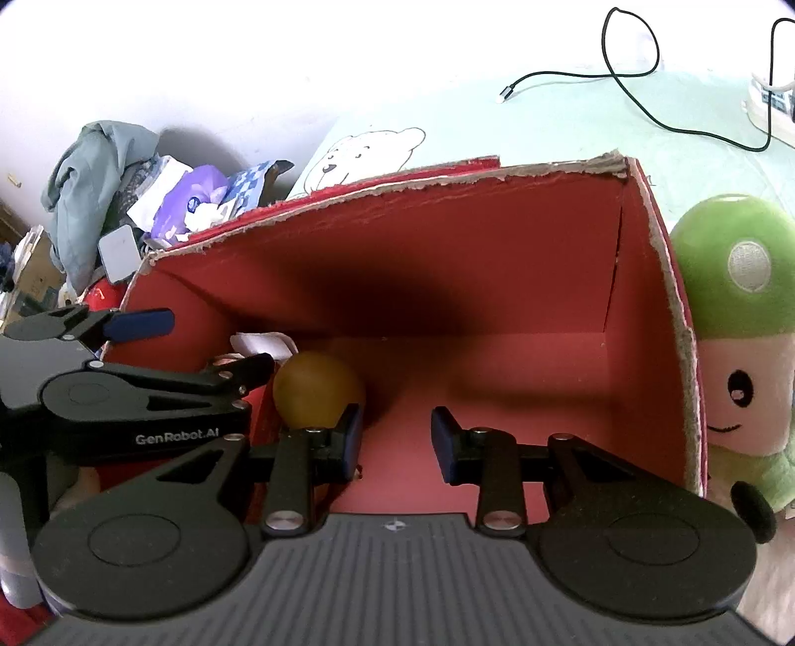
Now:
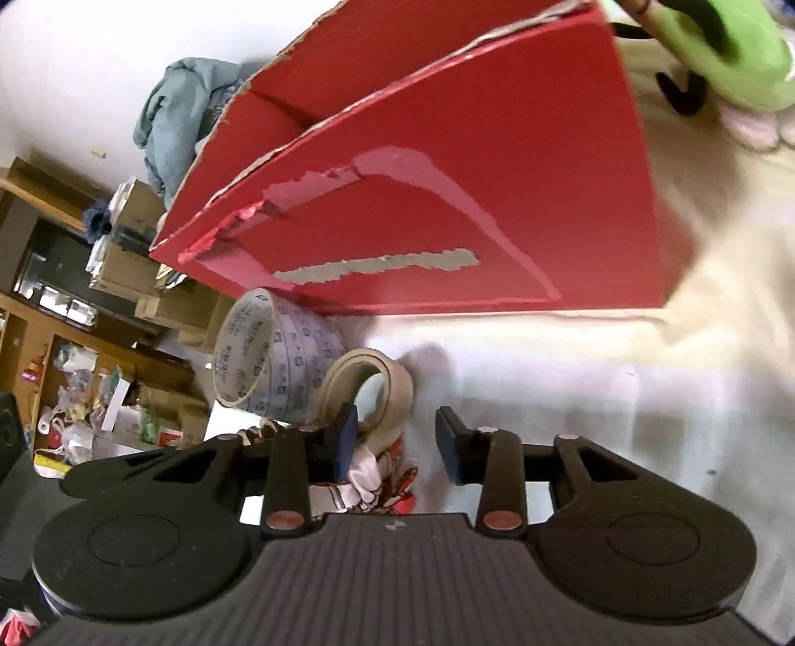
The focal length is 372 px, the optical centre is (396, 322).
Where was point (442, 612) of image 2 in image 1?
on the gripper
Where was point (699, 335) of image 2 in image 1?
out of view
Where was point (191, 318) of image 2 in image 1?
hidden
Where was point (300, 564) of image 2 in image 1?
on the gripper
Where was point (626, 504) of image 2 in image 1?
on the gripper
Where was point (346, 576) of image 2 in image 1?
on the gripper
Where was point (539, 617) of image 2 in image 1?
on the gripper
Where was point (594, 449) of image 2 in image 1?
on the gripper
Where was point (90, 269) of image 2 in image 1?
out of view
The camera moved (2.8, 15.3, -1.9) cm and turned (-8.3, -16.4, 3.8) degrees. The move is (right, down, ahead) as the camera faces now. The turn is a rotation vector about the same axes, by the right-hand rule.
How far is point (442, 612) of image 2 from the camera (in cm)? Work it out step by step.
In image 1: it moves with the camera, so can't triangulate
Depth ≈ 3.7 cm
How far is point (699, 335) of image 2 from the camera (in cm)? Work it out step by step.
In image 1: out of view, so can't triangulate
Depth ≈ 11.3 cm
